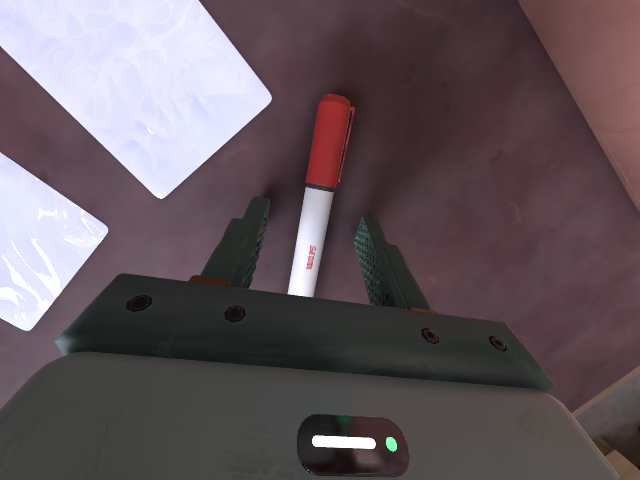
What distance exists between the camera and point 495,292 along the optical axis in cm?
18.7

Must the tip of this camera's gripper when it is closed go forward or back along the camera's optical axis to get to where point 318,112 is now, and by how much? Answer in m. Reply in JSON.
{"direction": "back", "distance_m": 0.020}

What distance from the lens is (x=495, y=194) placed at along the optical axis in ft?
0.551

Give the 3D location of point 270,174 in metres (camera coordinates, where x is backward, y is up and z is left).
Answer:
(-0.148, 0.040, 0.030)

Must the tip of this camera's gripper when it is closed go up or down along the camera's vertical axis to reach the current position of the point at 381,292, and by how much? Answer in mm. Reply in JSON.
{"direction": "down", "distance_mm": 34}

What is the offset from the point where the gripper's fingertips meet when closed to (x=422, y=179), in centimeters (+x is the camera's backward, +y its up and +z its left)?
(-0.7, 2.8, -7.1)

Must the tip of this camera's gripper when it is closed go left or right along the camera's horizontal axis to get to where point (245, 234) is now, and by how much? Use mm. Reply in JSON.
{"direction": "left", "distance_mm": 29}

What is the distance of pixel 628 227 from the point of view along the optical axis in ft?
0.613

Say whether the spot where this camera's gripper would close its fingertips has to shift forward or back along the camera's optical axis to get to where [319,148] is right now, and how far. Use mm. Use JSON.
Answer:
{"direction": "back", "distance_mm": 20}

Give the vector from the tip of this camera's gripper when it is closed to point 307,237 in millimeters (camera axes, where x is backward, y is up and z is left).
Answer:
(9, -10, 4)

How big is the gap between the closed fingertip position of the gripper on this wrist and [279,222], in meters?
0.023

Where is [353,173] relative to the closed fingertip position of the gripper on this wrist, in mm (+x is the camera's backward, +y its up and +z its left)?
(-2, 30, -25)

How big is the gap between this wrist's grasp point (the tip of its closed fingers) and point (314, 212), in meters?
0.013

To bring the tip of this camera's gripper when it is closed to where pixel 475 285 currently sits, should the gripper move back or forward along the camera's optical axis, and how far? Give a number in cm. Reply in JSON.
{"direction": "forward", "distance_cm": 3.2}

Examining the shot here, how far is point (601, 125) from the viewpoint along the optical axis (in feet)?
0.518

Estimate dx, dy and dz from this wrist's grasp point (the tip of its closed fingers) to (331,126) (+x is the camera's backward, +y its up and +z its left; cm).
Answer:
(2.3, 4.8, -1.0)

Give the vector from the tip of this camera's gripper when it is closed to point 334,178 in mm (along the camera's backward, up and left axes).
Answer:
(14, 23, -12)

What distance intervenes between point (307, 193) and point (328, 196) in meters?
0.012

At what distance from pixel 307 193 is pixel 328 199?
0.041ft

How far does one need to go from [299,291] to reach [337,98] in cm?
11.0
